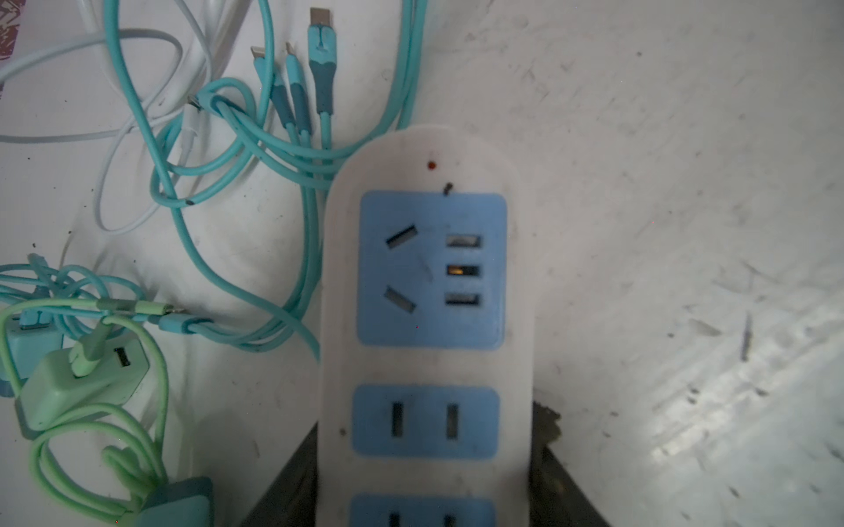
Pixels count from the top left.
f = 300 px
> Were the wrist camera rolled upside down about its lens axis, would the green adapter @ 124,357 show up to the left or right of the white power strip @ 446,387?
right
> To help a person at the camera spot the green adapter @ 124,357, should I tell them it's right or left of the white power strip @ 446,387?
left
